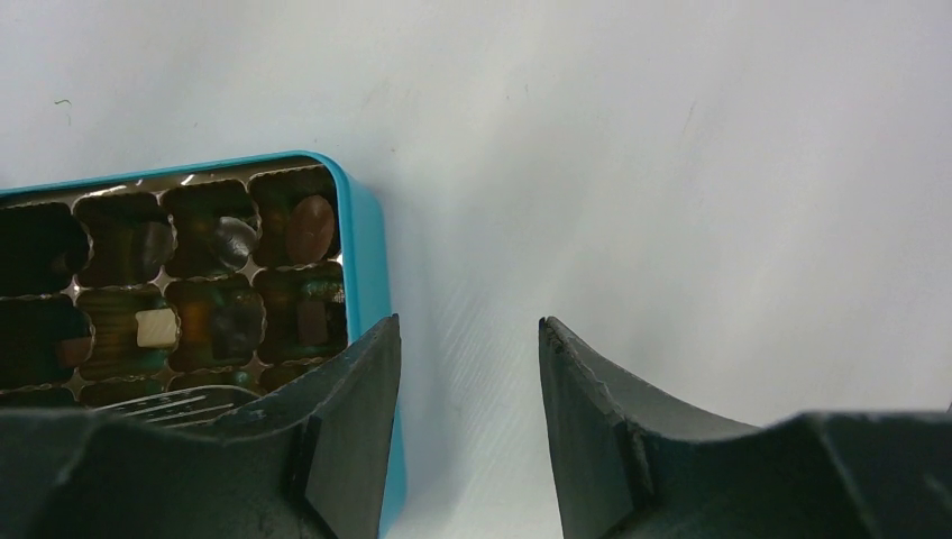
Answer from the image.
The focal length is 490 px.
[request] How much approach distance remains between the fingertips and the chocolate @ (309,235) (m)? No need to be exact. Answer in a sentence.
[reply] The chocolate @ (309,235) lies ahead of the gripper tips, along the gripper axis, by 0.08 m.
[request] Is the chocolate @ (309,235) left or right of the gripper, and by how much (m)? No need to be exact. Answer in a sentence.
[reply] Centering the tool tip on the chocolate @ (309,235) calls for a sideways translation of 0.08 m left.
